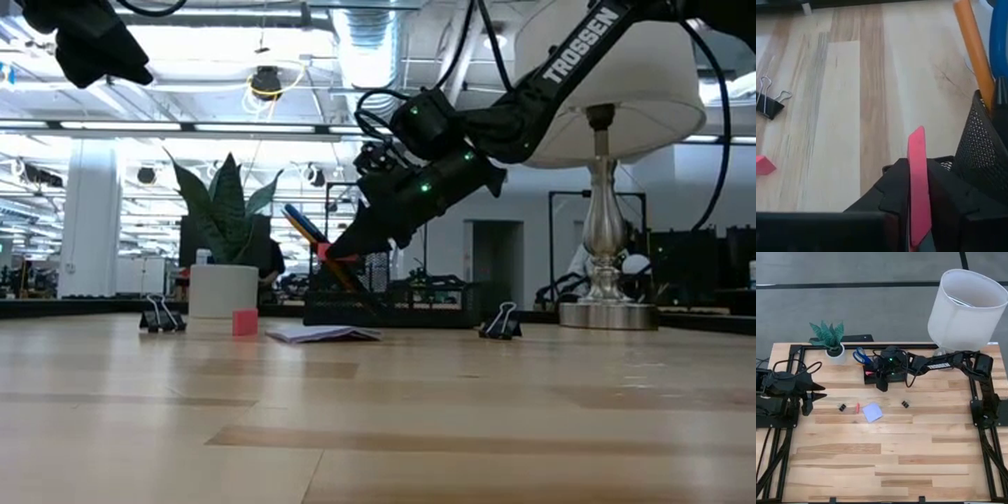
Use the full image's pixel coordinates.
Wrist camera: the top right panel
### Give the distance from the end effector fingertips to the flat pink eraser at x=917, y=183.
1.8 cm.

